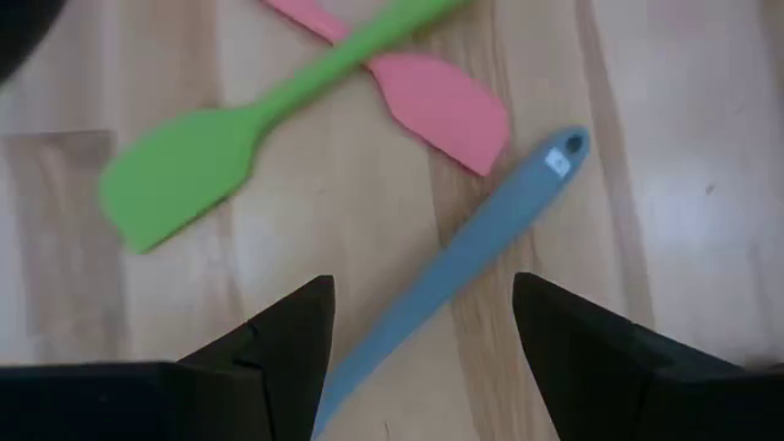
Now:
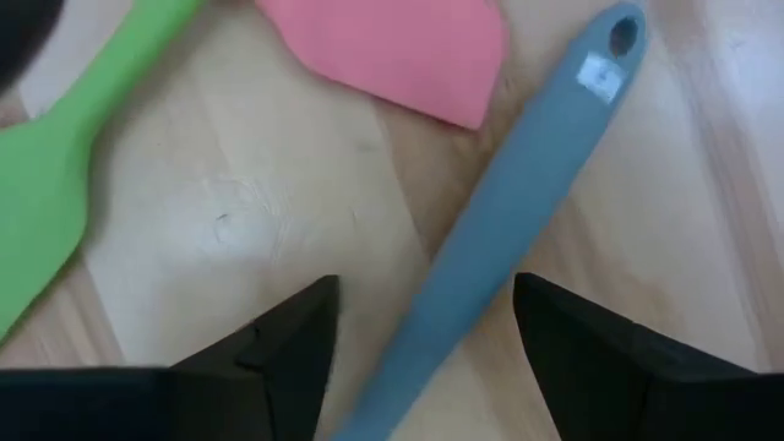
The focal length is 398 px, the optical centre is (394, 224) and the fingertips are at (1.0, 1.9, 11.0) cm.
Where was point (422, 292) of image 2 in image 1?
[429, 266]
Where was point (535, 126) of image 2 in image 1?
[518, 180]
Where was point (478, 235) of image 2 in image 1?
[474, 236]
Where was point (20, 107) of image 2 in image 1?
[223, 98]
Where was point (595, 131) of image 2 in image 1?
[551, 192]
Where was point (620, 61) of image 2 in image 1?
[570, 158]
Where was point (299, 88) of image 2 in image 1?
[387, 128]
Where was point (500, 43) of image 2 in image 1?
[506, 127]
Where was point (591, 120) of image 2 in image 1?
[549, 185]
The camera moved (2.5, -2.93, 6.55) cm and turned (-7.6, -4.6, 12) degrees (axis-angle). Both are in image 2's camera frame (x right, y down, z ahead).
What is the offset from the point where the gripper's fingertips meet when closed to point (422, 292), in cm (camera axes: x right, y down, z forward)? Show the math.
In image 1: (429, 266)
Lens distortion: small
Corrected for the turn = (429, 266) rotated by (7.6, 4.6, -12) degrees = (464, 202)
Disparity in y = 202 - 292 = -90 px
Pixels from centre = 202 - 224 = -22 px
Depth = (focal length * move down - pixels from centre * move ahead) / disparity = (398 * (-2.93) - (-22) * 6.55) / (-90) = (-1166.14 - (-144.1)) / (-90) = -1022.04 / (-90) = 11.4 cm
Right of the camera = (x - centre x) * depth / focal length = (422 - 394) * 11.4 / 398 = 0.8 cm
Down from the camera = (y - centre y) * depth / focal length = (292 - 224) * 11.4 / 398 = 1.9 cm
Offset = (right, down, depth) - fingertips = (0.8, 1.9, 11.4) - (1.0, 1.9, 11.0) = (-0.2, 0.0, 0.4) cm
Is that point where the fingertips would close? yes
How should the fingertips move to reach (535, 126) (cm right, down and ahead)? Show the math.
In image 1: (518, 180)
Lens distortion: small
Corrected for the turn = (518, 180) rotated by (7.6, 4.6, -12) degrees = (540, 94)
Disparity in y = 94 - 126 = -32 px
Pixels from centre = 94 - 224 = -130 px
Depth = (focal length * move down - pixels from centre * move ahead) / disparity = (398 * (-2.93) - (-130) * 6.55) / (-32) = (-1166.14 - (-851.5)) / (-32) = -314.64 / (-32) = 9.8 cm
Right of the camera = (x - centre x) * depth / focal length = (535 - 394) * 9.8 / 398 = 3.5 cm
Down from the camera = (y - centre y) * depth / focal length = (126 - 224) * 9.8 / 398 = -2.4 cm
Offset = (right, down, depth) - fingertips = (3.5, -2.4, 9.8) - (1.0, 1.9, 11.0) = (2.5, -4.3, -1.2) cm
Is that point where the fingertips would close? no
